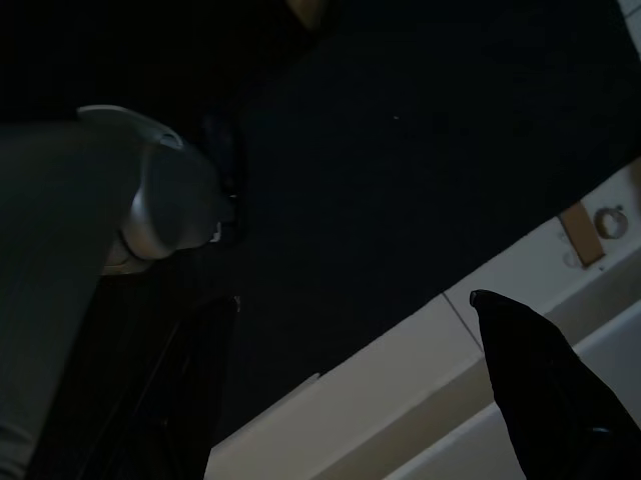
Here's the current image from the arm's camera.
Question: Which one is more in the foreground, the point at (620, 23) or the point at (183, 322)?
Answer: point at (183, 322)

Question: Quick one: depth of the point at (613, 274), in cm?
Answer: 63.6

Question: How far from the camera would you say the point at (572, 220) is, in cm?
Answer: 63.4

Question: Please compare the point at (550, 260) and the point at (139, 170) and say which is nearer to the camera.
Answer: point at (139, 170)

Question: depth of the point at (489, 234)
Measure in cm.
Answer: 62.6

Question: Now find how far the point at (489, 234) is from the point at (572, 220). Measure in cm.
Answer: 13.6

